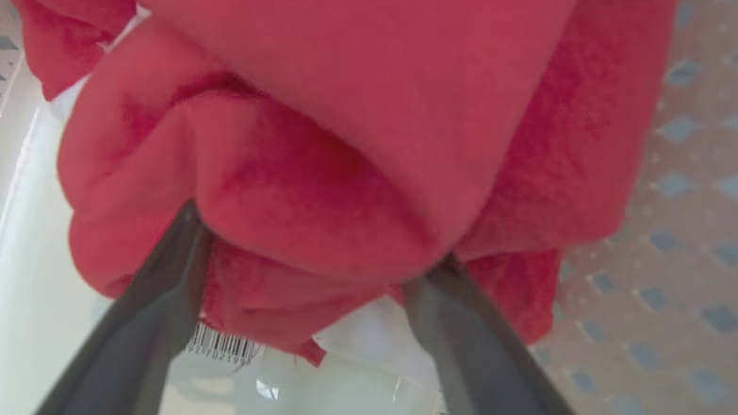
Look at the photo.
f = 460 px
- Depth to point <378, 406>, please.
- Approximately 17.8 cm.
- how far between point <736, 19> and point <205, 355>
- I get 18.7 cm.
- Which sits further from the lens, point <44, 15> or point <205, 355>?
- Point <205, 355> is deeper.
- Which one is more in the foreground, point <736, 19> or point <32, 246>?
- Pretty sure it's point <736, 19>.
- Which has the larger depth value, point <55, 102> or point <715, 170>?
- Looks like point <55, 102>.
